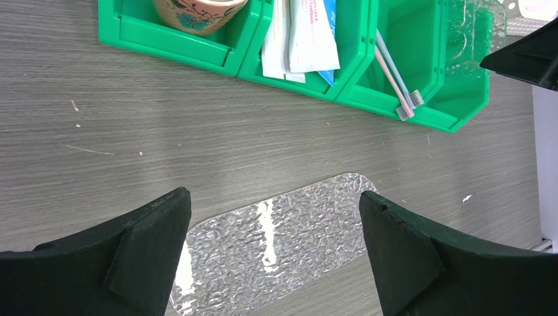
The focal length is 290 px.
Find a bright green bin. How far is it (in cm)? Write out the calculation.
Location: (134, 31)
Opposite edges: (99, 37), (252, 37)
Span in the image = 252 - 99 = 153 px
True span: about 12.6 cm
Distance = focal length * true span / span in the image = 290 * 12.6 / 153 = 23.9 cm
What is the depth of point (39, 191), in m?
0.235
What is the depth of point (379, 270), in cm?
11.9
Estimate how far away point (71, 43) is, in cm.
24.6
